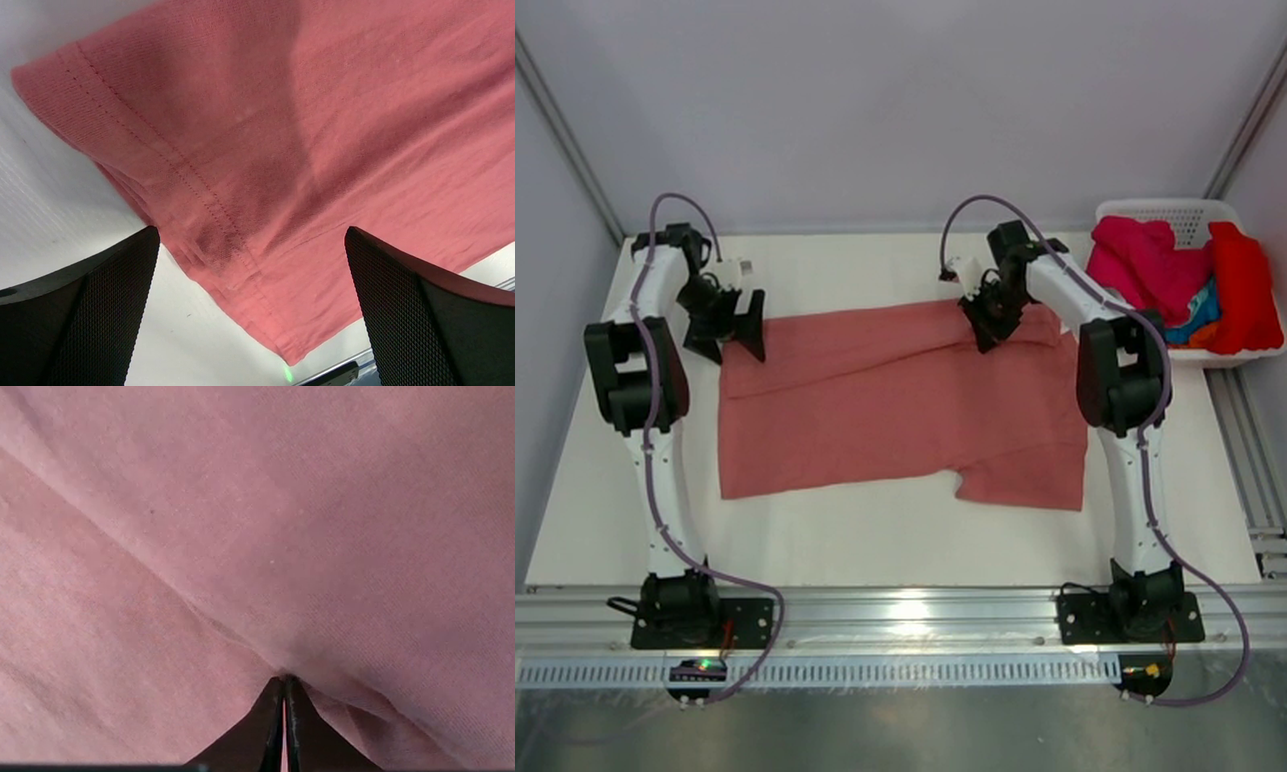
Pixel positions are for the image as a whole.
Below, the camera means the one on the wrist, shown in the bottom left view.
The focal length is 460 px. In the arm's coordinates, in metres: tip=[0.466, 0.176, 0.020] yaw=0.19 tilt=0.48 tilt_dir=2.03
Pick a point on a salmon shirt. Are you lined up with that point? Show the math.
Salmon shirt: pixel (289, 525)
Where the gripper would land: (281, 686)
Error right in the picture ~ 0.003 m
Error up in the picture ~ 0.052 m
Picture right, in the arm's axes = (cos(yaw), sin(yaw)) = (cos(0.19), sin(0.19)) = (0.982, 0.189)
Picture up, in the arm's axes = (-sin(yaw), cos(yaw)) = (-0.189, 0.982)
Move = error right * picture right + error up * picture up = 0.003 * (0.982, 0.189) + 0.052 * (-0.189, 0.982) = (-0.007, 0.052) m
Goal = tip + move = (0.466, 0.176) + (-0.007, 0.052) = (0.459, 0.228) m
Length of the move = sqrt((-0.007)**2 + 0.052**2) = 0.052 m
Lined up (within 0.02 m)? 0.052 >= 0.02, so no
